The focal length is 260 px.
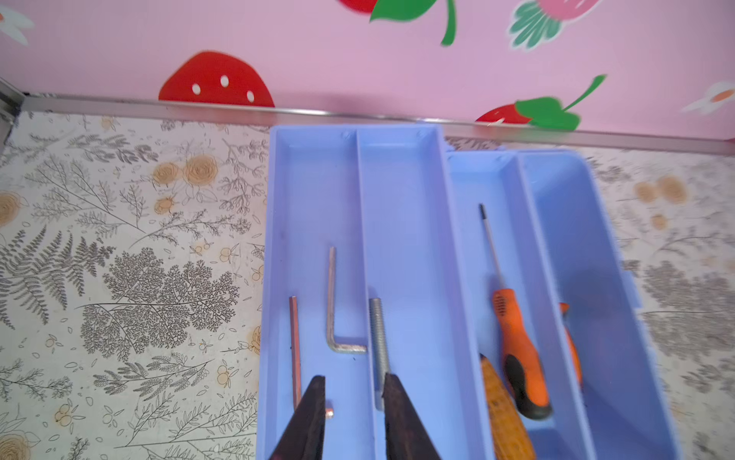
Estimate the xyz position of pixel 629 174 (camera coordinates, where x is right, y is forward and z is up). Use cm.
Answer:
(36.7, 34.6, 8.3)

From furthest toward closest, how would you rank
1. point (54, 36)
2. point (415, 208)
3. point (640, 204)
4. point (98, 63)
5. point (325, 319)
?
point (640, 204), point (98, 63), point (54, 36), point (415, 208), point (325, 319)

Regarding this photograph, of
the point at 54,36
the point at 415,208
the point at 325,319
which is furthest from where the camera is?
the point at 54,36

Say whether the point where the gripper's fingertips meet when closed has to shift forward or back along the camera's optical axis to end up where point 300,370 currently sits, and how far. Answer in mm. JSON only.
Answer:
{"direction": "forward", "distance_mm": 66}

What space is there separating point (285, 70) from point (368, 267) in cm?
26.5

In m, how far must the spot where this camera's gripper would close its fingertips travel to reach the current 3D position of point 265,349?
0.071

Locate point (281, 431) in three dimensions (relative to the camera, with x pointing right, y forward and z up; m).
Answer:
(-0.044, 0.148, -0.102)

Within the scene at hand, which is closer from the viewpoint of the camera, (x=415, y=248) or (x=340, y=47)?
(x=415, y=248)

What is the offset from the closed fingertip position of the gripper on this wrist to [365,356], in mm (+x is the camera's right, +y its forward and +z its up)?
(6, 71, -18)

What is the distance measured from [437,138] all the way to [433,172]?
2.2 cm

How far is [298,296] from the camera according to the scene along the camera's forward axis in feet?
0.562

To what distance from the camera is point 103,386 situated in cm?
24.9

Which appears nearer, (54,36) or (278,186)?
(278,186)

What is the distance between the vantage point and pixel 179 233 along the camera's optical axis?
292mm

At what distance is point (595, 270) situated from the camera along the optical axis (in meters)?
0.252

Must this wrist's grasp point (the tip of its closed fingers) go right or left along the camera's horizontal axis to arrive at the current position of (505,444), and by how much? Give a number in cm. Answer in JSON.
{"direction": "right", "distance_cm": 9.7}

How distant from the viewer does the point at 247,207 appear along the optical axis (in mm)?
305

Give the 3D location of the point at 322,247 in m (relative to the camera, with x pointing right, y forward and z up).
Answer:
(-0.025, 0.181, -0.004)

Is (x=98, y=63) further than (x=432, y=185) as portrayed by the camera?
Yes

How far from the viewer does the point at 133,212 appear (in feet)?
0.970

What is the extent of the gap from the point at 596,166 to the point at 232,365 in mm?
505

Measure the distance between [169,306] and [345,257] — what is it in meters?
0.217

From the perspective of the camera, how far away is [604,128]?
38.0 centimetres

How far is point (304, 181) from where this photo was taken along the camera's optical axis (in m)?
0.193

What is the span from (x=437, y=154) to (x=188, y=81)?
0.333m

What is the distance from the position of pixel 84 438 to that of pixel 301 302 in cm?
26.3

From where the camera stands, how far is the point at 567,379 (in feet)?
0.592
